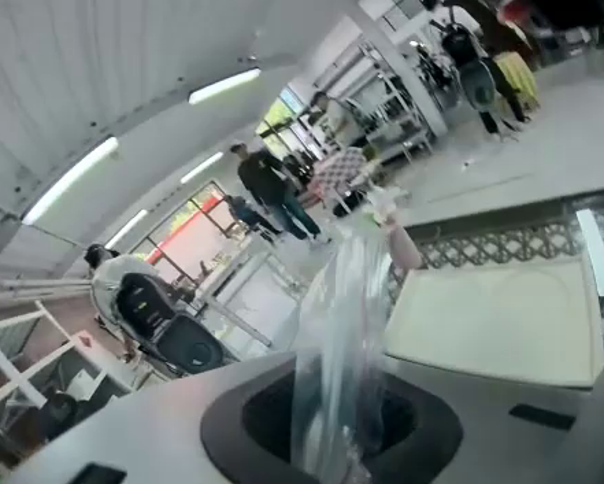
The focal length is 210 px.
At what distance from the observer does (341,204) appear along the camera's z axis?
3019mm

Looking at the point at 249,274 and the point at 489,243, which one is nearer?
the point at 489,243

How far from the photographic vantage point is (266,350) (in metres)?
1.969

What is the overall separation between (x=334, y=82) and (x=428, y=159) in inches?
80.48

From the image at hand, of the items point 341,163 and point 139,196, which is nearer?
point 341,163

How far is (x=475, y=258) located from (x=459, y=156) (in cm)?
244.8

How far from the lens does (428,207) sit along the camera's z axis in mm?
1745

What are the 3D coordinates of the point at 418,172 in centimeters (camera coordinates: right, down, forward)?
(152.7, -94.8, 241.7)

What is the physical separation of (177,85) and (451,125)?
420.2 centimetres

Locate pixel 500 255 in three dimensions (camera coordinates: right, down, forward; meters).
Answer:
(0.389, 0.024, 0.301)

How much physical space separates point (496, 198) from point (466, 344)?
1683 mm

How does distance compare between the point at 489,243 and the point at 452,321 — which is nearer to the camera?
the point at 452,321

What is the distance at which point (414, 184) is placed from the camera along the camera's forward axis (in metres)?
2.267

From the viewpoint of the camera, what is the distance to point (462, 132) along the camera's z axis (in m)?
2.372

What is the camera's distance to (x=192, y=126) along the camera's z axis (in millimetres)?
3188

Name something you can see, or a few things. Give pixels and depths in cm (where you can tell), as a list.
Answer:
- clear plastic packet (345,327)
- flat cream panel (501,318): 17.0 cm

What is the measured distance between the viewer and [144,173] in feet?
10.483

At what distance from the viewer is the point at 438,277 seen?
281mm
